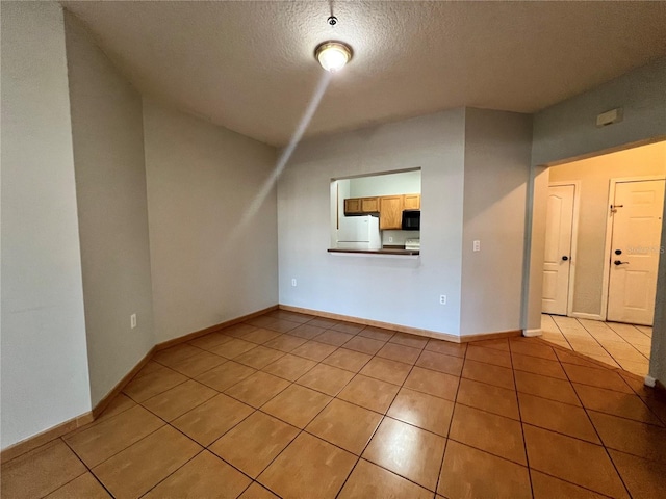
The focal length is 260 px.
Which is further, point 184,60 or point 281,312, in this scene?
point 281,312

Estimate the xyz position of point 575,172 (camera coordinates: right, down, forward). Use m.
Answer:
(3.42, -1.09, 3.61)

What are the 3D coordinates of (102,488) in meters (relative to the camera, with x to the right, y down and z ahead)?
(-1.13, 1.17, 1.26)

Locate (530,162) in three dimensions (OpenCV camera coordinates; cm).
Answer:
(226, -99, 294)

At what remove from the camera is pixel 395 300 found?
10.8 ft

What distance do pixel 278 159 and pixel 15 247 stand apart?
319cm

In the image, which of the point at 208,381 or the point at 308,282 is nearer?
the point at 208,381

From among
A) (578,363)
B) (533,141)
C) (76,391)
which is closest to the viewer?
(76,391)

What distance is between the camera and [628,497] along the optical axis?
1.21 m

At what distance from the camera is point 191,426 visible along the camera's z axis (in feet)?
5.47

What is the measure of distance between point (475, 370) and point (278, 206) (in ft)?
11.1

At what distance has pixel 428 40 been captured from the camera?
5.75 feet

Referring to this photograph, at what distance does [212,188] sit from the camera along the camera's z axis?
319 centimetres

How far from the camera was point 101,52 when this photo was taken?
1872mm

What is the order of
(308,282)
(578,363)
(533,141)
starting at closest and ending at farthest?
(578,363) < (533,141) < (308,282)

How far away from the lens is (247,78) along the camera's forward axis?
2.20 metres

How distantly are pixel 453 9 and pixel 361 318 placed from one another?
3154 mm

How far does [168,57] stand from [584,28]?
9.40ft

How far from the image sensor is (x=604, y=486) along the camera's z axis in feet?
4.13

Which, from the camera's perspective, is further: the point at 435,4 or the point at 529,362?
the point at 529,362

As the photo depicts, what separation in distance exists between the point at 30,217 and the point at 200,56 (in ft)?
4.99

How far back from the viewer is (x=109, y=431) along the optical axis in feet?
5.32

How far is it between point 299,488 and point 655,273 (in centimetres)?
477
